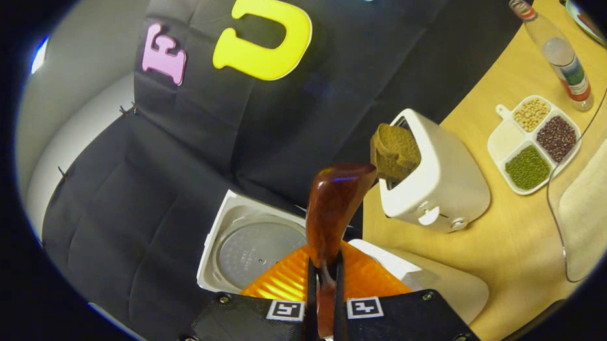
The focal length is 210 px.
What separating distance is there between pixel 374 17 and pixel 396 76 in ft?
0.670

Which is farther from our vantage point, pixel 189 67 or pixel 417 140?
pixel 189 67

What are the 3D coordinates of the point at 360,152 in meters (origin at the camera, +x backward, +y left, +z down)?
(-0.726, -0.206, -0.074)

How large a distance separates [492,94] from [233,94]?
31.12 inches

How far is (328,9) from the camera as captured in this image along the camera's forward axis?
38.5 cm

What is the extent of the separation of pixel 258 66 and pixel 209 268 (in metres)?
0.619

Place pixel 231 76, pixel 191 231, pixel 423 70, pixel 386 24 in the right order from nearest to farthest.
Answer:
pixel 386 24
pixel 423 70
pixel 231 76
pixel 191 231

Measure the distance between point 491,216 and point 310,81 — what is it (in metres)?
0.599

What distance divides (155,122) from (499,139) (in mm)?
1290

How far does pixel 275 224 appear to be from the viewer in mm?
346

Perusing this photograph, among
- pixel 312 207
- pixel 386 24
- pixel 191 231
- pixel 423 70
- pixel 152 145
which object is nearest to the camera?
pixel 312 207

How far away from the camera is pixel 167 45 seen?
55.9 centimetres

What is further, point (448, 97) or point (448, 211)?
point (448, 97)

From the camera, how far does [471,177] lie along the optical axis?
255 millimetres

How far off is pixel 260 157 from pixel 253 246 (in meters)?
0.563

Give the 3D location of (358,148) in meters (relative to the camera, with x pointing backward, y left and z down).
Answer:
(-0.718, -0.194, -0.086)

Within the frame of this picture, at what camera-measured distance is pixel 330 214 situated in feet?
0.302

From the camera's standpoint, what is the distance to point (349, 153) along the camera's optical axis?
0.743 m

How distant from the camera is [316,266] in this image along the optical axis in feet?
0.360

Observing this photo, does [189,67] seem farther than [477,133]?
Yes

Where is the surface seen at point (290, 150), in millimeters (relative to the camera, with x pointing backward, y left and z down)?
(-788, 48, -87)

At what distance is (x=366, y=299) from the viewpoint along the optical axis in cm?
6.9

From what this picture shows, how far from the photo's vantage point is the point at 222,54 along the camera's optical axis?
0.553m
